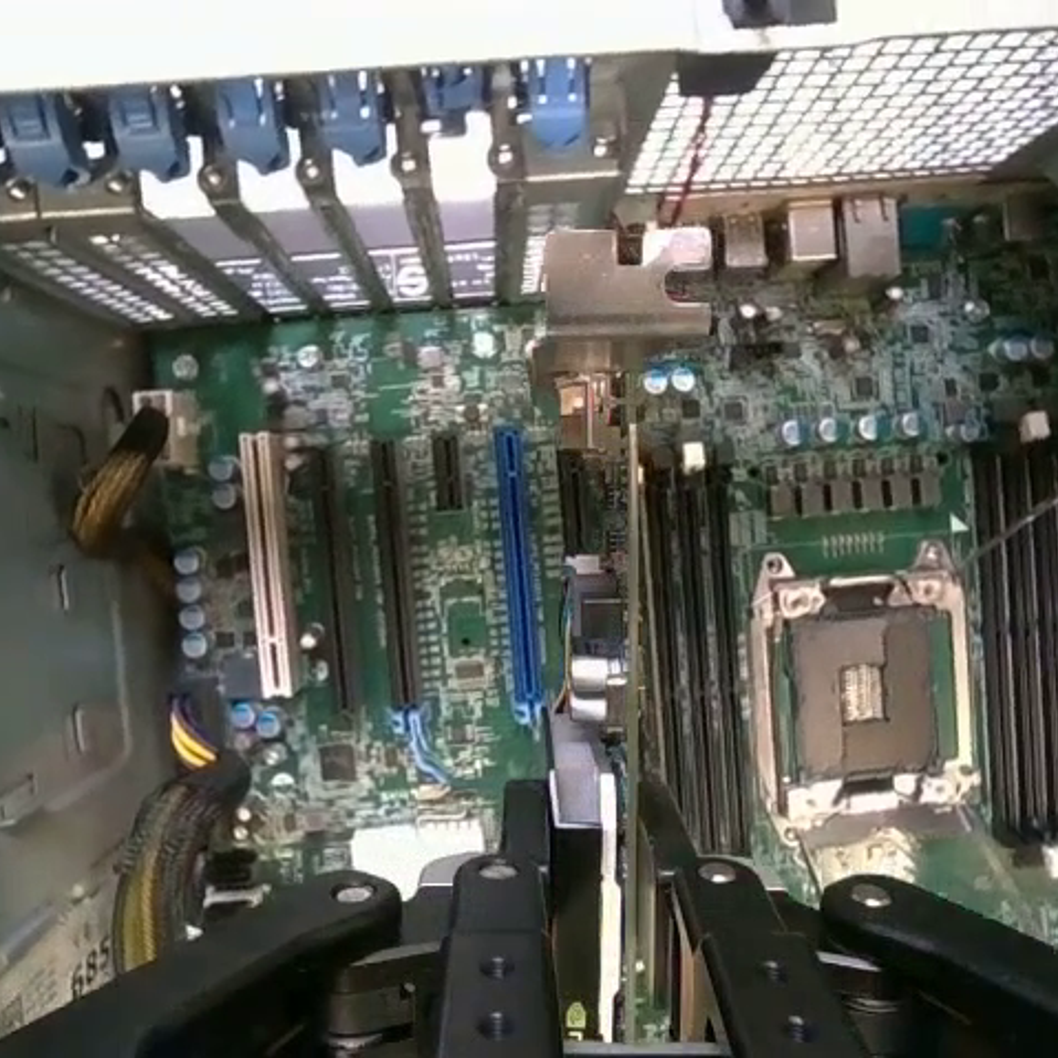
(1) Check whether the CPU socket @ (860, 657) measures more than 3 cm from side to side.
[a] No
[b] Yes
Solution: b
